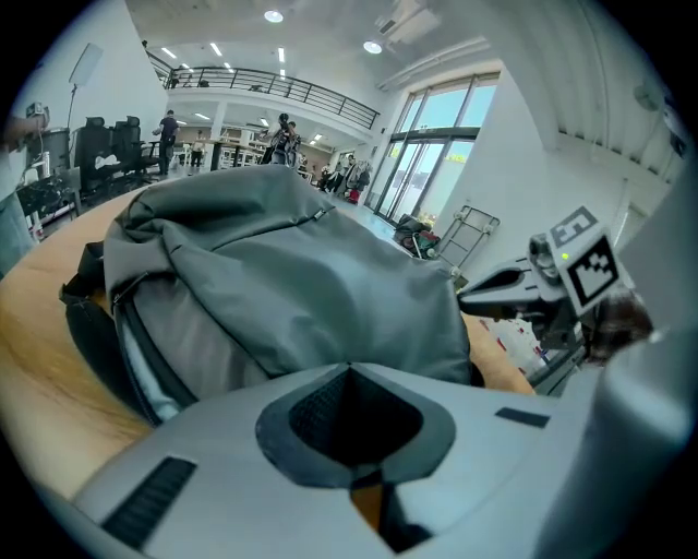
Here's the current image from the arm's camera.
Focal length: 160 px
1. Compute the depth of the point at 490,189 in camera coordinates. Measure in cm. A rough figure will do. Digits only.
181
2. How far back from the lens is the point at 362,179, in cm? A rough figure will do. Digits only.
506
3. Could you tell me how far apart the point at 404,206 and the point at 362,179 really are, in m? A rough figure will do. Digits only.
2.12
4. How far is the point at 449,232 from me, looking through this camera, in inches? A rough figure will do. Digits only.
94
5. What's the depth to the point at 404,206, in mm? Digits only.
3950
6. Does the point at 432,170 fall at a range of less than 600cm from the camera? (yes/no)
Yes.
